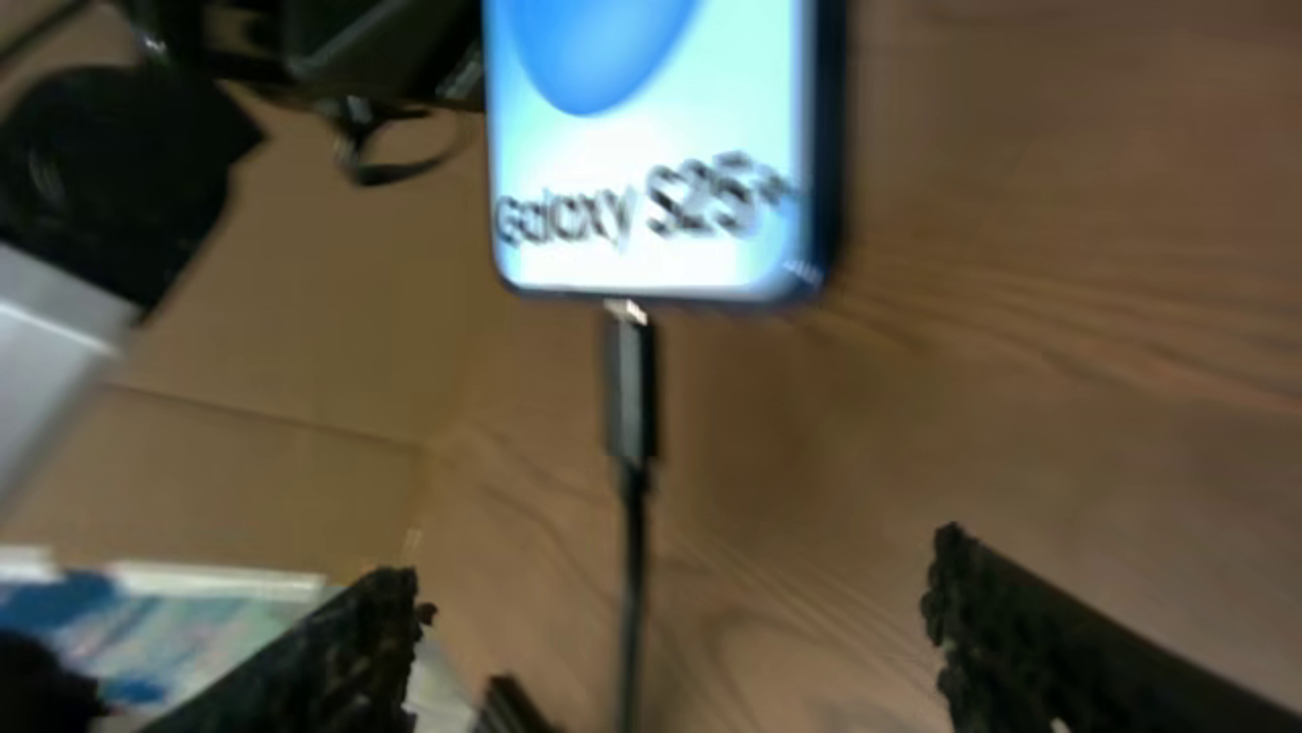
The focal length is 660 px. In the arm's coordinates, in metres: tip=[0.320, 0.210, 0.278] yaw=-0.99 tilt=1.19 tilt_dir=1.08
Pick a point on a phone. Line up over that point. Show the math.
Phone: at (666, 104)
Where the gripper would land: (1212, 697)
Gap right in the picture ≈ 0.036 m (measured parallel to the ground, though from here the point appears left of the landing spot)
Gap up in the picture ≈ 0.051 m
Picture right, in the arm's axes = (cos(yaw), sin(yaw)) = (cos(-0.99), sin(-0.99)) = (0.549, -0.836)
Picture up, in the arm's axes = (-sin(yaw), cos(yaw)) = (0.836, 0.549)
Move = gap right × picture right + gap up × picture up = 0.036 × (0.549, -0.836) + 0.051 × (0.836, 0.549) = (0.062, -0.002) m
Target = tip + move = (0.320, 0.210) + (0.062, -0.002) = (0.382, 0.208) m
Length of the move = √(0.062² + (-0.002)²) = 0.062 m
Lined up before moving (within 0.02 m)? 0.062 ≥ 0.02, so no
